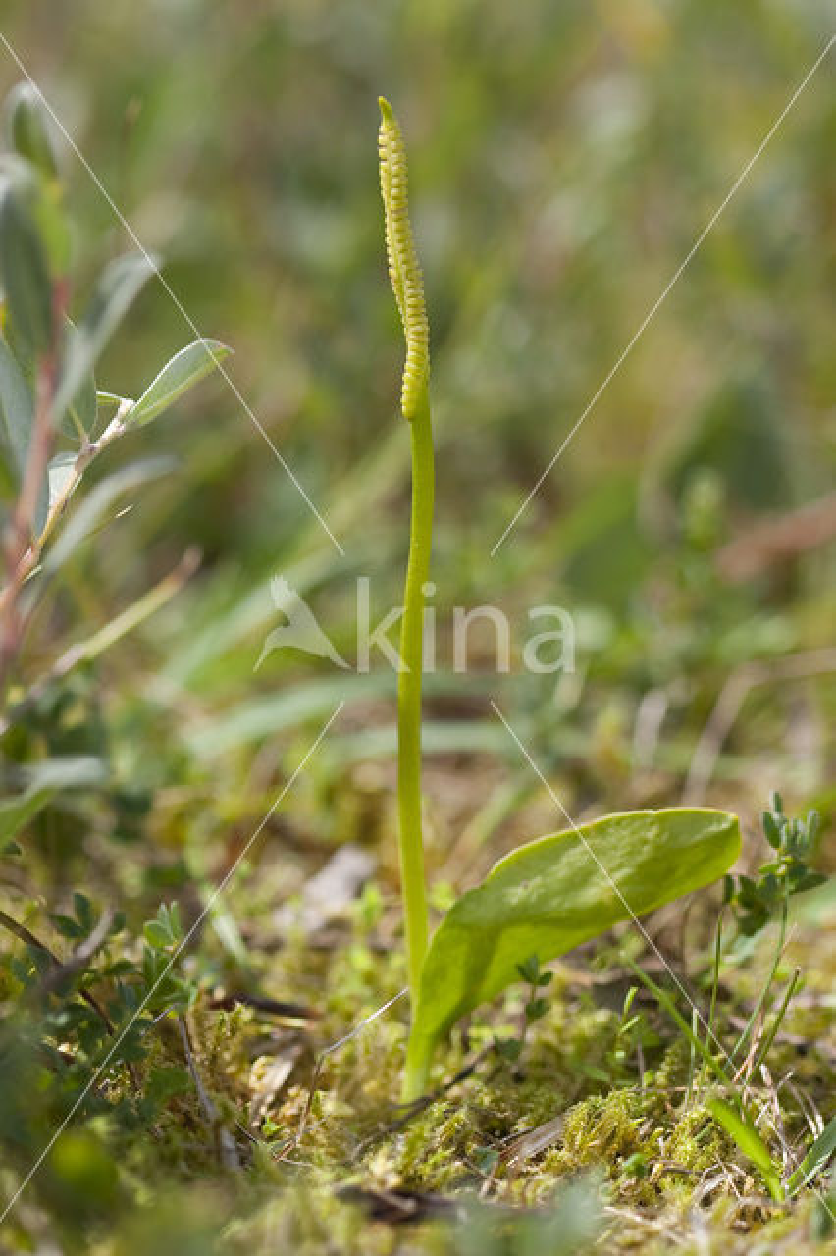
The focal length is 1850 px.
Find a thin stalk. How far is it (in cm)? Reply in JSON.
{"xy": [418, 560], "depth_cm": 22.4}
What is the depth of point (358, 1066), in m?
0.255
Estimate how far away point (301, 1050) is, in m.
0.258
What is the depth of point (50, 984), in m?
0.225
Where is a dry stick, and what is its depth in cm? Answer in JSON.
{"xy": [209, 1103], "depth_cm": 22.9}
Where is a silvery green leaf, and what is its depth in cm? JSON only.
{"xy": [101, 322], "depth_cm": 20.8}
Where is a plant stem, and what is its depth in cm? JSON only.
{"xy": [417, 691], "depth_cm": 22.9}
